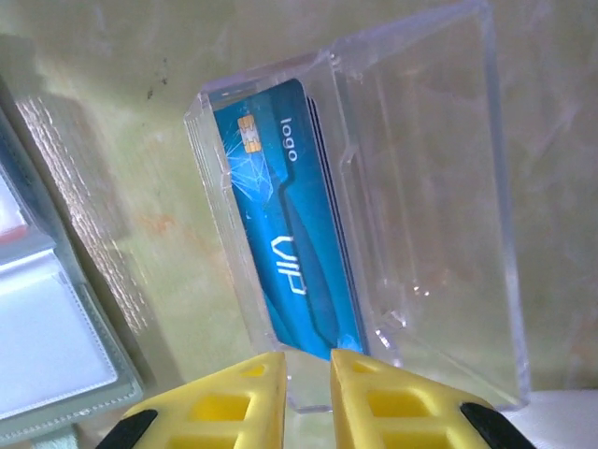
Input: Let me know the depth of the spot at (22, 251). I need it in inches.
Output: Approximately 5 in.
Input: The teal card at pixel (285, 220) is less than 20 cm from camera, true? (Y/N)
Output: Y
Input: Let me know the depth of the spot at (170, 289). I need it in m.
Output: Looks like 0.15 m.
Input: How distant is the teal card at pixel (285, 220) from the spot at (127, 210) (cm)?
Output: The distance is about 7 cm.
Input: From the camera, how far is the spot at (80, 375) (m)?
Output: The spot at (80, 375) sits about 0.15 m away.
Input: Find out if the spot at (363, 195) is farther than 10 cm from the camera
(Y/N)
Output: Y
